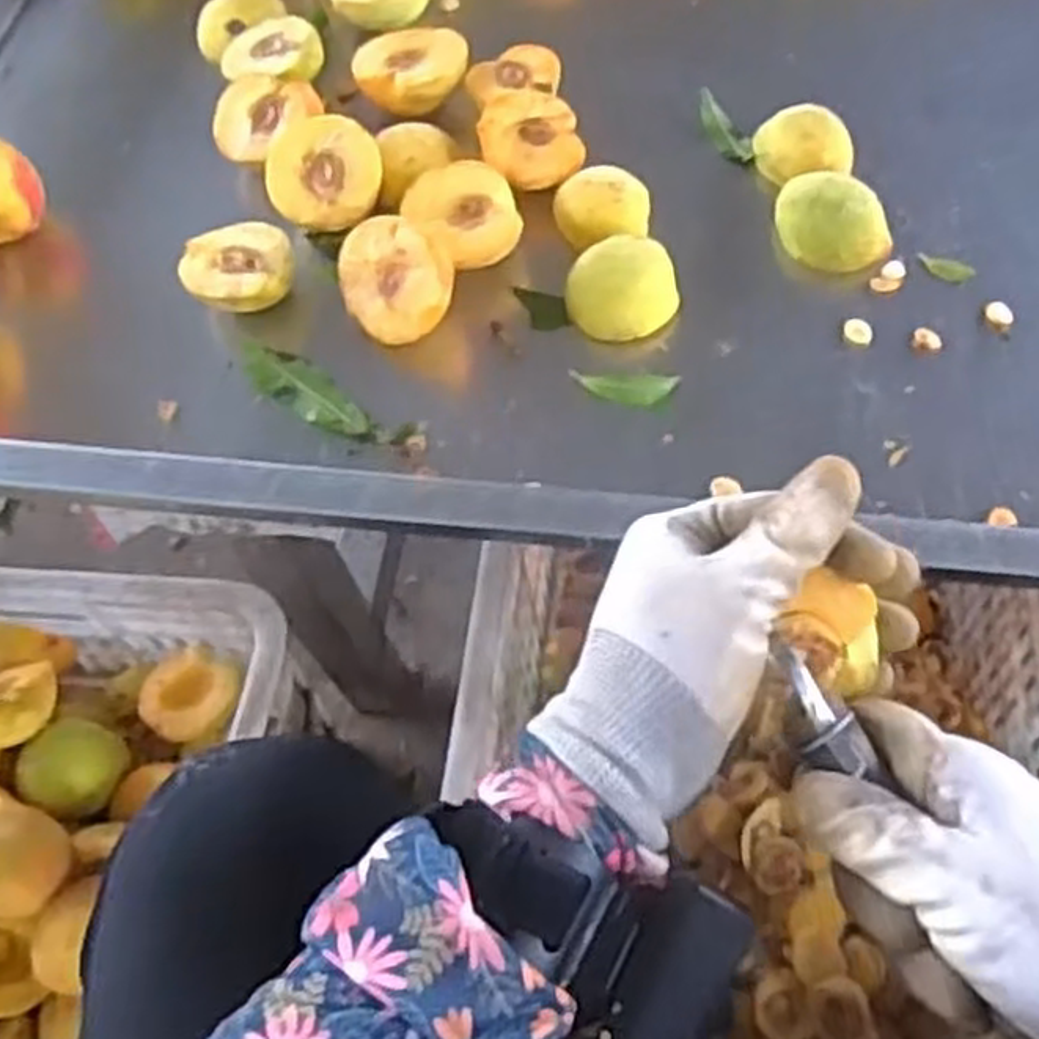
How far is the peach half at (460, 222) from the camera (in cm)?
60.1
